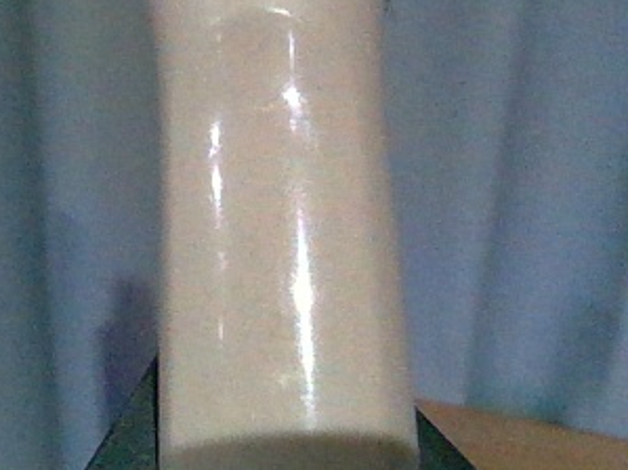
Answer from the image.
closest to lens, the surface at <545, 61> or the pale handle near <274, 101> - The pale handle near <274, 101>
the surface at <383, 322> depth value - 8 cm
sensor-to-surface at <372, 97> distance - 8 cm
direct distance the surface at <383, 322>–the surface at <326, 105> - 2 cm
the surface at <194, 38> depth - 8 cm
the surface at <271, 309> depth estimate - 7 cm
camera depth of the surface at <326, 105> - 8 cm
